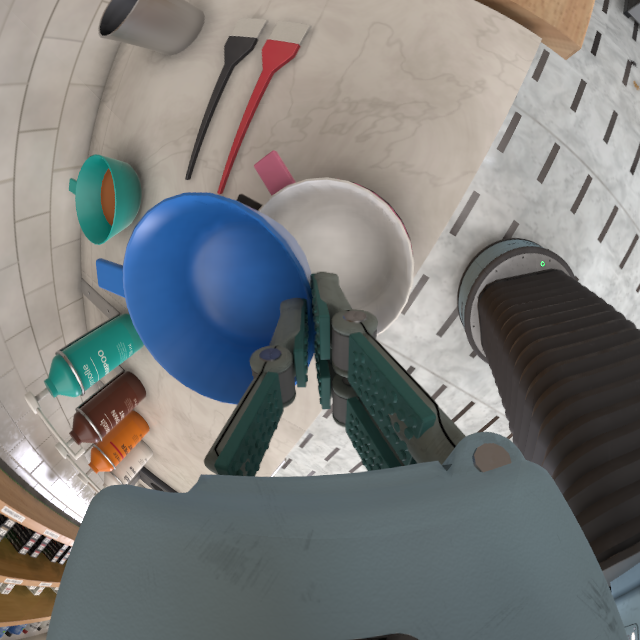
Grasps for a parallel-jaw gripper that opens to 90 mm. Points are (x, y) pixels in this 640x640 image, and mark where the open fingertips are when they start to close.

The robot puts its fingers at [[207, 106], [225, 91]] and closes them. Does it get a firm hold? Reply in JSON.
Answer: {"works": false, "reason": "slips"}

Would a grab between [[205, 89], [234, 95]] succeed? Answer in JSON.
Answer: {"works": true}

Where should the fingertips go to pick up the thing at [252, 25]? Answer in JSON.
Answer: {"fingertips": [[207, 95], [228, 96]]}

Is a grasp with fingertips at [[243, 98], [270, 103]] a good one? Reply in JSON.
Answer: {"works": true}

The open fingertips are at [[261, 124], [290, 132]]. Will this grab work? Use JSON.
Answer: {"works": false, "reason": "misses"}

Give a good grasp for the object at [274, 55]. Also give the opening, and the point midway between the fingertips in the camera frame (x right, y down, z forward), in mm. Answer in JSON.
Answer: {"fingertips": [[243, 101], [267, 106]], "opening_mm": 32, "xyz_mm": [-68, -228, 226]}

